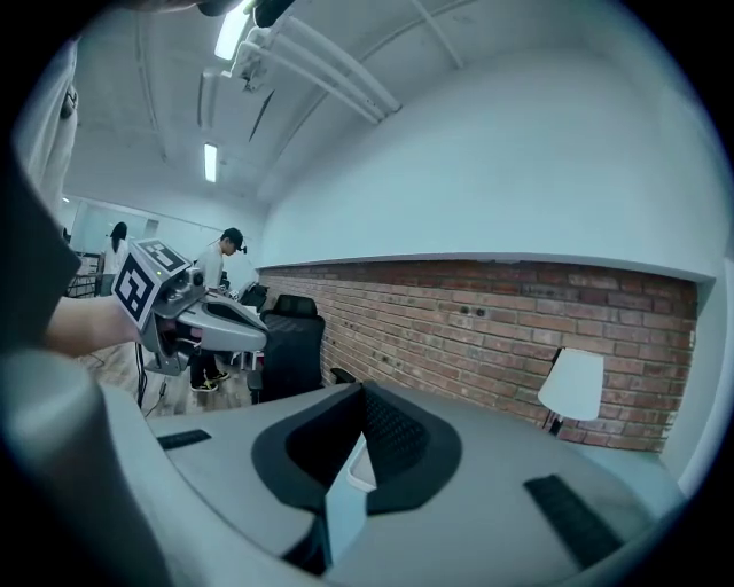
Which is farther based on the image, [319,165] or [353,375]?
[319,165]

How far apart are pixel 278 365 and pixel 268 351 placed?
0.12 m

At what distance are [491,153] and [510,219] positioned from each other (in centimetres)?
35.4

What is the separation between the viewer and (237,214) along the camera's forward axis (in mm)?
3421

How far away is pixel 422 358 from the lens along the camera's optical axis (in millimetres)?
787

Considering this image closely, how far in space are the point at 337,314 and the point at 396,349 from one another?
582 millimetres

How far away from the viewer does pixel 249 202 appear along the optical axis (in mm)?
3583

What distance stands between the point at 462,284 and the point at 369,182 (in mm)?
932

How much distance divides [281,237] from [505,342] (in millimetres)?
2795

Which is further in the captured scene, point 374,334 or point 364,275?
point 364,275

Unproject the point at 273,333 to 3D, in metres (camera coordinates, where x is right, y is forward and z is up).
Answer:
(-0.663, 1.149, -0.296)

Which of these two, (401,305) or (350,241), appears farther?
(350,241)

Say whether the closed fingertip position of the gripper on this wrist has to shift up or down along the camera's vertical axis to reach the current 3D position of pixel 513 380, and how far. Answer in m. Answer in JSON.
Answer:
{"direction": "down", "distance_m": 0.281}

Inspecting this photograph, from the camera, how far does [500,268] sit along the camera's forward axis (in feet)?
1.96

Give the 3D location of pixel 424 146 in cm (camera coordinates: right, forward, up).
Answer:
(34.7, 79.8, 85.0)

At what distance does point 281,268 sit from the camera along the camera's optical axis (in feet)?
8.45

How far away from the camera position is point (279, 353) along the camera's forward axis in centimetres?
113.8

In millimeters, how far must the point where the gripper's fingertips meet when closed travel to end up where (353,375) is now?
1119

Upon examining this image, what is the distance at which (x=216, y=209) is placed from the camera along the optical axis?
9.966 ft

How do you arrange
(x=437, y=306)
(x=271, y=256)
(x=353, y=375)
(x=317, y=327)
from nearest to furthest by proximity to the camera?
(x=437, y=306) → (x=353, y=375) → (x=317, y=327) → (x=271, y=256)

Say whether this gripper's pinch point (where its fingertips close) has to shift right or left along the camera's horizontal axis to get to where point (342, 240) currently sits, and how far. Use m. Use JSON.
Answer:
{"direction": "left", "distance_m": 0.160}

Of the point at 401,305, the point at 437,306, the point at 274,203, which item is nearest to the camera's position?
the point at 437,306

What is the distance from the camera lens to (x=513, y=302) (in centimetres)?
54.8

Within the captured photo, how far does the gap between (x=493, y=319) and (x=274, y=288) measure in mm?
2909

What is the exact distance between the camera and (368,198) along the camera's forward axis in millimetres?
1082

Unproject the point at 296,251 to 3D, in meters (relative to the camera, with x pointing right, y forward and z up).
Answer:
(-0.772, 1.838, 0.457)

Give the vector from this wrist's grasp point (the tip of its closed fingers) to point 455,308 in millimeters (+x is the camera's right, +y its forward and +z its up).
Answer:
(410, 608, -21)
